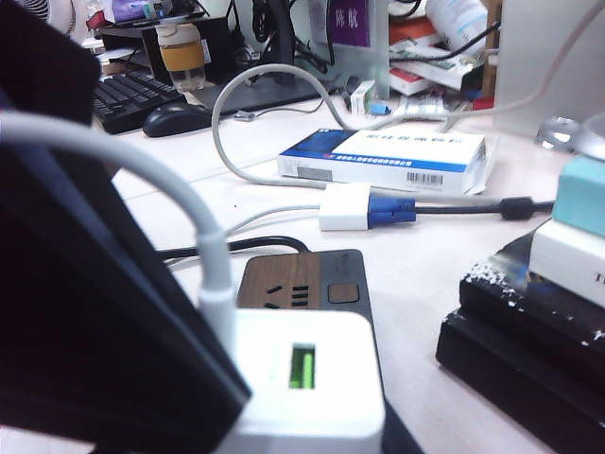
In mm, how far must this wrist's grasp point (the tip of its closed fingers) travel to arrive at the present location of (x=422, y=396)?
133

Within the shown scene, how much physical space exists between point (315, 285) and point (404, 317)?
0.196 ft

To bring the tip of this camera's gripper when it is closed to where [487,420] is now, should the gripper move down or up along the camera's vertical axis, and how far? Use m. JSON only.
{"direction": "down", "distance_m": 0.048}

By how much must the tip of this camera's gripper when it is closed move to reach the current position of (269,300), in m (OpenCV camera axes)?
(-0.011, 0.002, 0.130)

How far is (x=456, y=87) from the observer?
599mm

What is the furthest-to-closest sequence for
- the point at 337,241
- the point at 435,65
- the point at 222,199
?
the point at 435,65 > the point at 222,199 > the point at 337,241

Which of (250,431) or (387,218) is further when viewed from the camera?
(387,218)

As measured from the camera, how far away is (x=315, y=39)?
807 millimetres

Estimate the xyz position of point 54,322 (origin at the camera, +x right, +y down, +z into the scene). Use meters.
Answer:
(-0.035, 0.013, 0.060)

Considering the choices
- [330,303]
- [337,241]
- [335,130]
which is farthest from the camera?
[335,130]

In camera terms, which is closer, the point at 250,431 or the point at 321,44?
the point at 250,431

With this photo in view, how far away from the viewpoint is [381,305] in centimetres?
26.3

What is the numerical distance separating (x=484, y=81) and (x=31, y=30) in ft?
2.041

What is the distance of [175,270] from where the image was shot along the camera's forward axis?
1.051ft

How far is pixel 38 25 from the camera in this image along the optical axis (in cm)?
9.0

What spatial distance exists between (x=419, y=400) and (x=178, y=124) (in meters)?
0.567

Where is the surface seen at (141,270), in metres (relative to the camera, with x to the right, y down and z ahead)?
(-0.025, 0.007, 0.066)

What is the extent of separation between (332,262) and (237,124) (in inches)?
18.47

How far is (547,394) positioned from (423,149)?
28.6 centimetres

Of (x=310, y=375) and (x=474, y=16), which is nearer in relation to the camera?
(x=310, y=375)

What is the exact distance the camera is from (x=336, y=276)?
9.40 inches

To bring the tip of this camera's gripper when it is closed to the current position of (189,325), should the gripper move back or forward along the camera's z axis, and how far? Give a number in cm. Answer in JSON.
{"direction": "back", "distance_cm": 2.8}

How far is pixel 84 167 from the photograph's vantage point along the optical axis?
0.063m

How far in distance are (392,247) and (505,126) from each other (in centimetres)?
28.3

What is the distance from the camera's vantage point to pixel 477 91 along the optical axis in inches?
24.15

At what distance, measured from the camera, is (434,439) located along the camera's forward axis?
185 millimetres

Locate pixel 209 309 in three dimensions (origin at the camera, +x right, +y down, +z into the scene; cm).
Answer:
(-1.7, 1.4, 7.2)
